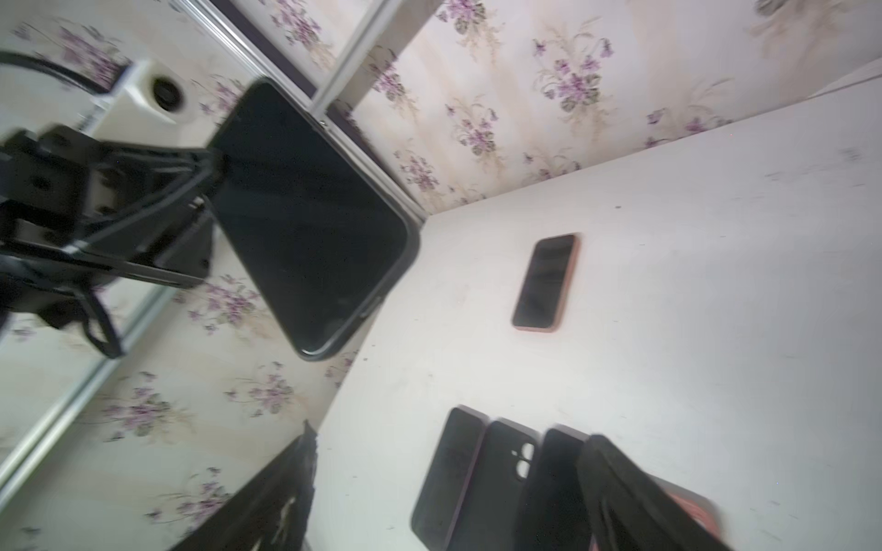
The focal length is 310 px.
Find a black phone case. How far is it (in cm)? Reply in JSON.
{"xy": [488, 513], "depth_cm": 33.8}
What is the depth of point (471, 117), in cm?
62.6
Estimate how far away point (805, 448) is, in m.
0.22
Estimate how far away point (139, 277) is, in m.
0.19
